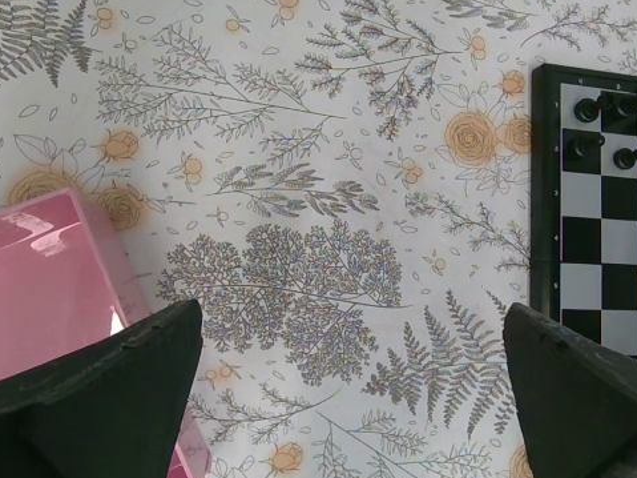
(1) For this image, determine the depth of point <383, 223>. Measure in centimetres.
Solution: 34.9 cm, roughly.
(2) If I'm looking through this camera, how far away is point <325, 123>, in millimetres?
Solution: Approximately 349 mm.
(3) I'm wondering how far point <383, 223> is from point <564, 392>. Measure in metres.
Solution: Looks like 0.252 m.
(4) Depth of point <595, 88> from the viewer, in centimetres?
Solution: About 36.3 cm from the camera.
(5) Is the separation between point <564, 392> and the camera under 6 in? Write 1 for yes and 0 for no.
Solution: 1
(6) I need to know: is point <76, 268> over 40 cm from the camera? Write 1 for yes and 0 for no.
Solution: 0
